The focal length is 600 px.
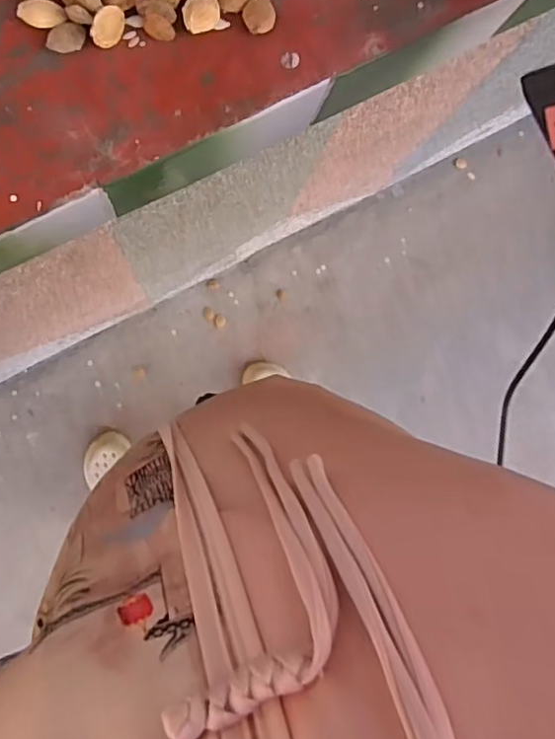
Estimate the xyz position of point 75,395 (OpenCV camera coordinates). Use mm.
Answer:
(-424, 39, 1241)

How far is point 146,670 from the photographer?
0.204 metres

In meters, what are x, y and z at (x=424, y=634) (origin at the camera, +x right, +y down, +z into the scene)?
(0.039, 0.070, 0.195)

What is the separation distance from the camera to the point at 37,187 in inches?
11.92

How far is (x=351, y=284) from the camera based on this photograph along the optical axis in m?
1.295

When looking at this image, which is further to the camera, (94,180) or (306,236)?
(306,236)

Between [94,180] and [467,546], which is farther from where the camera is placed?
[94,180]

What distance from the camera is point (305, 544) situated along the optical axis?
0.731ft

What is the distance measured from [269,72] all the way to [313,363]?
99.8 cm

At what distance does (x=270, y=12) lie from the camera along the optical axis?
0.312m

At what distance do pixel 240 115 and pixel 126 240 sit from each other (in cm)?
38.7

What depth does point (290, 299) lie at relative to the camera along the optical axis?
4.224 feet

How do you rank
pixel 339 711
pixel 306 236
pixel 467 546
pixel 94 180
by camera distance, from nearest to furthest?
pixel 339 711 < pixel 467 546 < pixel 94 180 < pixel 306 236

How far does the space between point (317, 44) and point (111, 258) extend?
0.471m

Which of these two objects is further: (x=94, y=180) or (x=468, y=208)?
(x=468, y=208)

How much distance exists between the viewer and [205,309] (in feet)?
4.123

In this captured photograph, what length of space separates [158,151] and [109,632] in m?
0.231

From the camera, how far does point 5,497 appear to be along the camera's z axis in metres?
1.226

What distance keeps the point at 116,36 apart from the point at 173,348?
974 mm

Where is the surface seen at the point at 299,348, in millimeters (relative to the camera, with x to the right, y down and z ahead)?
(41, -62, 1301)

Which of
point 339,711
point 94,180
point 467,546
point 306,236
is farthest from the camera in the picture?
point 306,236

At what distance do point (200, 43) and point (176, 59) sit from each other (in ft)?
0.057

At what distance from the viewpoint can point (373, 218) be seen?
51.30 inches
